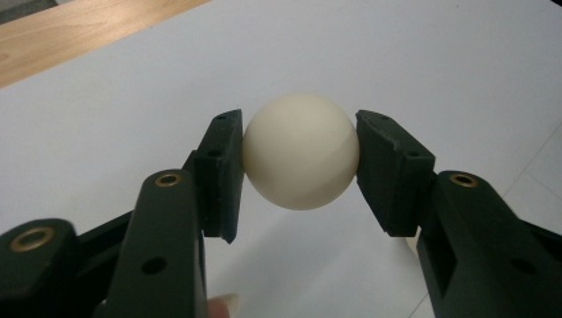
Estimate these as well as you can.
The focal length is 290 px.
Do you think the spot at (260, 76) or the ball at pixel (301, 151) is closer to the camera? The ball at pixel (301, 151)
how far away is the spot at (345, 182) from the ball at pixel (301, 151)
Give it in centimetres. 2.2 cm
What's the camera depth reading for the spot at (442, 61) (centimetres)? 27.4 cm
